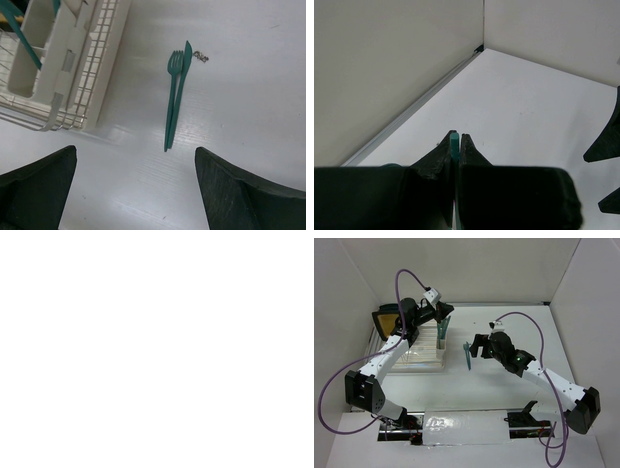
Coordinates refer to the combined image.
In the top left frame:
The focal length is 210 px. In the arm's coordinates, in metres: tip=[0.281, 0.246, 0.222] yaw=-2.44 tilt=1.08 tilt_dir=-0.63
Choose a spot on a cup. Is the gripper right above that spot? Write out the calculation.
Cup: pixel (29, 68)
Where the gripper would land: (191, 155)
Gap right in the image ~ -0.169 m
Gap up in the image ~ 0.107 m
Image right, in the arm's axes = (cos(yaw), sin(yaw)) = (cos(-2.44), sin(-2.44)) = (-0.764, -0.645)
Image up, in the arm's axes = (-sin(yaw), cos(yaw)) = (0.645, -0.764)
Move = gap right * image right + gap up * image up = -0.169 * (-0.764, -0.645) + 0.107 * (0.645, -0.764) = (0.198, 0.027) m
Target = tip + move = (0.281, 0.246) + (0.198, 0.027) = (0.479, 0.273) m
Length of the move = sqrt(0.198**2 + 0.027**2) = 0.200 m
Lined up (within 0.02 m)? 0.200 >= 0.02, so no
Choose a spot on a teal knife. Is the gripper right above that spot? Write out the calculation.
Teal knife: pixel (181, 84)
Where the gripper would land: (191, 155)
Gap right in the image ~ -0.012 m
Gap up in the image ~ 0.119 m
Image right, in the arm's axes = (cos(yaw), sin(yaw)) = (cos(-2.44), sin(-2.44)) = (-0.764, -0.645)
Image up, in the arm's axes = (-sin(yaw), cos(yaw)) = (0.645, -0.764)
Move = gap right * image right + gap up * image up = -0.012 * (-0.764, -0.645) + 0.119 * (0.645, -0.764) = (0.086, -0.083) m
Target = tip + move = (0.281, 0.246) + (0.086, -0.083) = (0.367, 0.163) m
Length of the move = sqrt(0.086**2 + (-0.083)**2) = 0.120 m
Lined up (within 0.02 m)? 0.120 >= 0.02, so no
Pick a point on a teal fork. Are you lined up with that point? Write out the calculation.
Teal fork: pixel (171, 100)
Where the gripper would land: (191, 155)
Gap right in the image ~ -0.028 m
Gap up in the image ~ 0.093 m
Image right, in the arm's axes = (cos(yaw), sin(yaw)) = (cos(-2.44), sin(-2.44)) = (-0.764, -0.645)
Image up, in the arm's axes = (-sin(yaw), cos(yaw)) = (0.645, -0.764)
Move = gap right * image right + gap up * image up = -0.028 * (-0.764, -0.645) + 0.093 * (0.645, -0.764) = (0.081, -0.053) m
Target = tip + move = (0.281, 0.246) + (0.081, -0.053) = (0.362, 0.193) m
Length of the move = sqrt(0.081**2 + (-0.053)**2) = 0.097 m
Lined up (within 0.02 m)? 0.097 >= 0.02, so no
